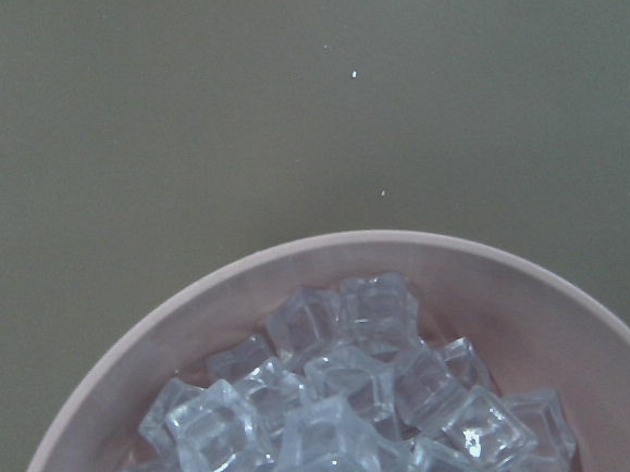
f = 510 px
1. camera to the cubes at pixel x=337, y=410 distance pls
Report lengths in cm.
15 cm
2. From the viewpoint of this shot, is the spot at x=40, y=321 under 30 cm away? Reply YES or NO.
YES
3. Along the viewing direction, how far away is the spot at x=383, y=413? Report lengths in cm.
17 cm
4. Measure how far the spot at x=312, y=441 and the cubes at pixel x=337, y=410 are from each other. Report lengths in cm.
1 cm
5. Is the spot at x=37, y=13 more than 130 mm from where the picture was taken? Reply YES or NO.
YES
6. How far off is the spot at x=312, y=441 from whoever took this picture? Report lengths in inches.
6 in
